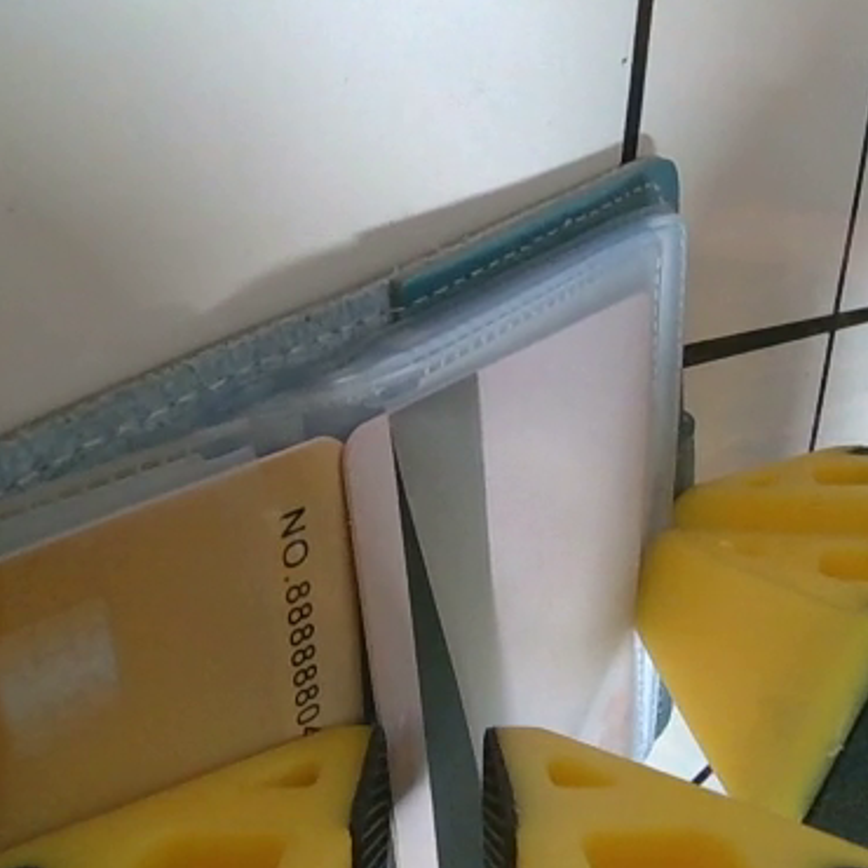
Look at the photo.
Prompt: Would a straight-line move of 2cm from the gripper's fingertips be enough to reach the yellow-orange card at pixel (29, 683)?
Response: No.

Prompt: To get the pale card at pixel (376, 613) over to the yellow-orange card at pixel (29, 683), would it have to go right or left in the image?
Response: left

